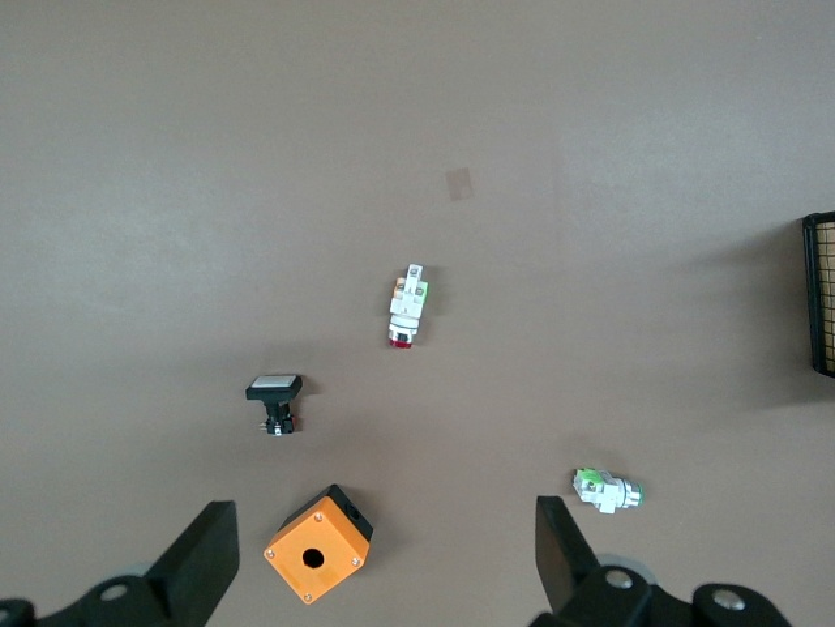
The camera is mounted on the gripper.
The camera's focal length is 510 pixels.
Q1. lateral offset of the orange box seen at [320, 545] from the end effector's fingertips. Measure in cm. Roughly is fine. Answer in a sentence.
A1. Taken left-right from the claw, the orange box seen at [320, 545] is located 9 centimetres left.

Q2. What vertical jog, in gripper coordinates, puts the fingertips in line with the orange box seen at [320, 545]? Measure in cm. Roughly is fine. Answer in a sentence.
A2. The gripper's vertical error to the orange box seen at [320, 545], expressed in its own frame, is 19 centimetres down.

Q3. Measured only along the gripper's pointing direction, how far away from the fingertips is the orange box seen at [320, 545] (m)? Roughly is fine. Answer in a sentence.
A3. Depth-wise, along the approach, the orange box seen at [320, 545] lies in front of the fingers by 0.32 metres.

